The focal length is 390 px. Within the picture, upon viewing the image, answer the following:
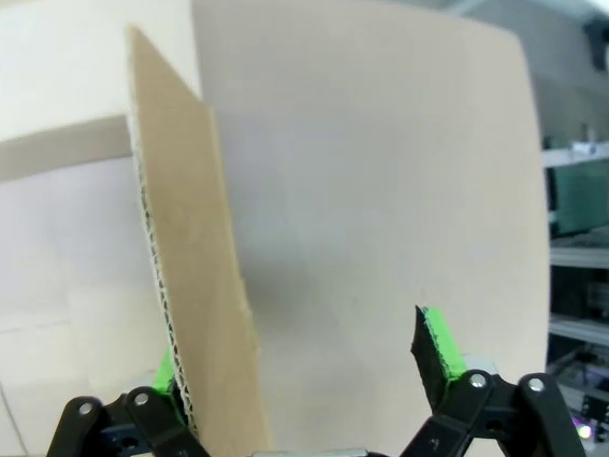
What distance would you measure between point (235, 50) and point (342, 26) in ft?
0.37

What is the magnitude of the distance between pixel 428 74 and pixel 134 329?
0.38 metres

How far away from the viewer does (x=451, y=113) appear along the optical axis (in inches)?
15.70

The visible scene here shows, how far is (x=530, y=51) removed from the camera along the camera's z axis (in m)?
1.60

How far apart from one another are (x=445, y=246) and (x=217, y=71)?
28.2cm

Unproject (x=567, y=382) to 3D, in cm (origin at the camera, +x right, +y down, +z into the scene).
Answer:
(106.4, 61.1, 124.1)

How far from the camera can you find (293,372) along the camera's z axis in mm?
343

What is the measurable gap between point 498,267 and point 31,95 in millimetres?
473

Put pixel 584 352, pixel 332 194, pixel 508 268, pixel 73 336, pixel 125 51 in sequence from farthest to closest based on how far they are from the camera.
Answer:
1. pixel 584 352
2. pixel 508 268
3. pixel 332 194
4. pixel 73 336
5. pixel 125 51

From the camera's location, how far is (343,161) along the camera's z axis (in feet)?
1.17

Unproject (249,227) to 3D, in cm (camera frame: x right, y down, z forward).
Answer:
(-4.6, -0.1, 33.0)

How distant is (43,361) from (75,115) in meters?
0.21

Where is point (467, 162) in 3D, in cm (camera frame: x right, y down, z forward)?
(18.0, -7.3, 40.4)

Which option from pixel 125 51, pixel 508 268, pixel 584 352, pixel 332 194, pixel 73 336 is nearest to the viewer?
pixel 125 51

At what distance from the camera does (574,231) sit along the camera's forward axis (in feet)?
4.20

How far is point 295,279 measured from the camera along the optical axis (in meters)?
0.34

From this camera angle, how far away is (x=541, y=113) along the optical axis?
5.255 ft

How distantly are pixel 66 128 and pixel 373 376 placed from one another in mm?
341

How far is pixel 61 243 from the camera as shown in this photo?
275 mm

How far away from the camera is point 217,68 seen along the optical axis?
12.59 inches

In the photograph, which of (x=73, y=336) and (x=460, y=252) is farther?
(x=460, y=252)

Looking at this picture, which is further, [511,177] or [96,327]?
[511,177]

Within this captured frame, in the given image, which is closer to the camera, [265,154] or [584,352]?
[265,154]
